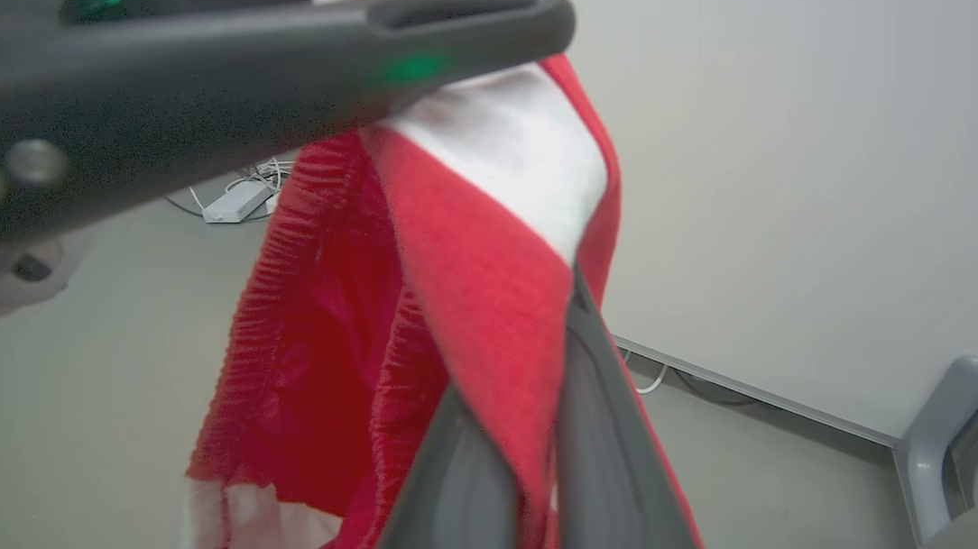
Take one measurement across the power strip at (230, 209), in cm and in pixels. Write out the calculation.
Physical size ≈ 17.5 cm
Opposite edges: (211, 223), (265, 184)
Size in pixels = √((265 - 211)² + (223 - 184)²) = 67 px
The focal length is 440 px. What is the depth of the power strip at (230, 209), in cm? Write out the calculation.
Depth = focal length · physical size / size in pixels = 440 · 17.5 / 67 = 114.9 cm
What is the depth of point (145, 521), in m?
0.496
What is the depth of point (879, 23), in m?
0.421
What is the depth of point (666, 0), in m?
0.498
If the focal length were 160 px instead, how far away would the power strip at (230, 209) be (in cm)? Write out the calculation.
Depth = focal length · physical size / size in pixels = 160 · 17.5 / 67 = 41.8 cm
